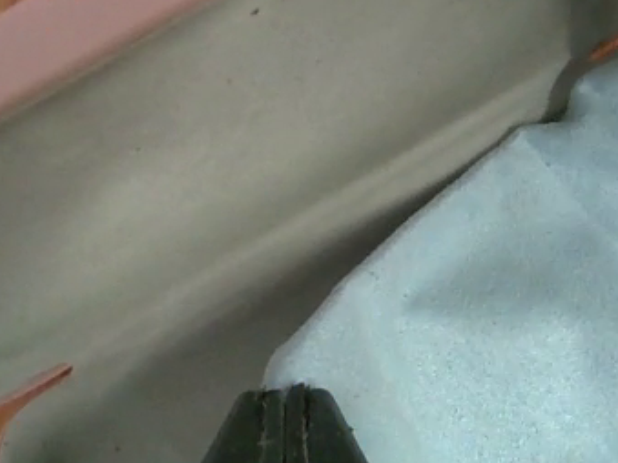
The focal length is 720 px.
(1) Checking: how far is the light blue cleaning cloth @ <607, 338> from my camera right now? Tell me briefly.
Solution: That's 0.130m.
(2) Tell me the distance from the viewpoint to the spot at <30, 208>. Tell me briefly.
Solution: That's 0.099m.
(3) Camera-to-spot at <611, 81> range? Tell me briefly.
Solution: The camera is 0.133m from the spot at <611, 81>.
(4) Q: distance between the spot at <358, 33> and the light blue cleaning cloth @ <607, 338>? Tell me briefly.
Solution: They're about 0.071m apart.
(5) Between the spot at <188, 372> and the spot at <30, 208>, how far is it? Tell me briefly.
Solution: roughly 0.058m
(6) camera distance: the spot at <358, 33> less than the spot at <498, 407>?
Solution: yes
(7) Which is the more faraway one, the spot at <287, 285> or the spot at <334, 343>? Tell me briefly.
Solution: The spot at <287, 285> sits farther back.
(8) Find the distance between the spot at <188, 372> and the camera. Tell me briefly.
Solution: I'd estimate 0.146m.
